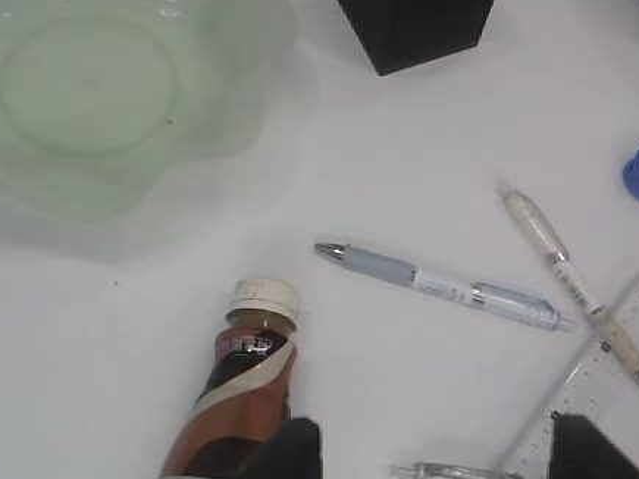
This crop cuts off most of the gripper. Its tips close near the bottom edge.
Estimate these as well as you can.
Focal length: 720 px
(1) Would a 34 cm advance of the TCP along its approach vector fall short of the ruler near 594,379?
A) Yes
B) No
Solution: B
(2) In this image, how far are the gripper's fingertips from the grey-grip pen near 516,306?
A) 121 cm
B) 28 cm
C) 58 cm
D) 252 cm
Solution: B
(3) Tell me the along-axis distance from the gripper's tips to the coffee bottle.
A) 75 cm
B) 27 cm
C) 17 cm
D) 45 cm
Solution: C
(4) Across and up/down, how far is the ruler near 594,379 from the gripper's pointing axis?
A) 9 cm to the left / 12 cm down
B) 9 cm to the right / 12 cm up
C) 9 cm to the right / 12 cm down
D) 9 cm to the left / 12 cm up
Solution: C
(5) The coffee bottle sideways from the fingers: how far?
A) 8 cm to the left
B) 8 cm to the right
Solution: A
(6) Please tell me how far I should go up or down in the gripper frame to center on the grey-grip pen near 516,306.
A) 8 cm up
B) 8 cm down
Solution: B
